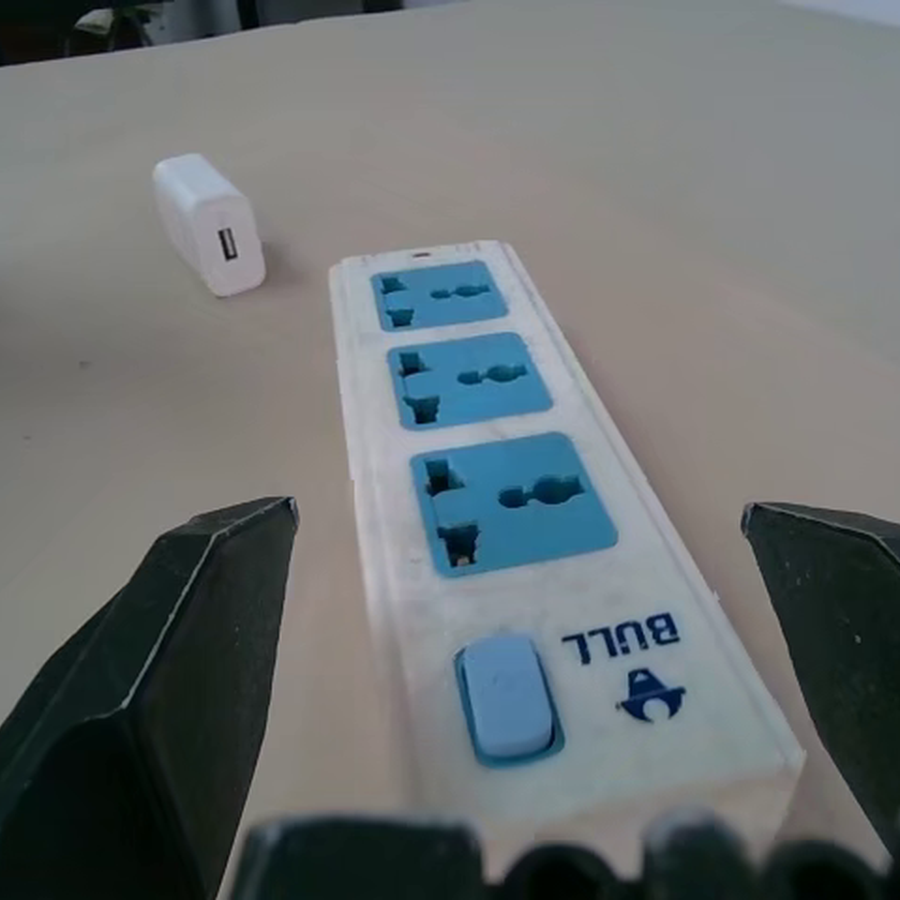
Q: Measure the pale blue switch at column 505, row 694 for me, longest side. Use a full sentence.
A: The overall length of the pale blue switch at column 505, row 694 works out to 1.8 centimeters.
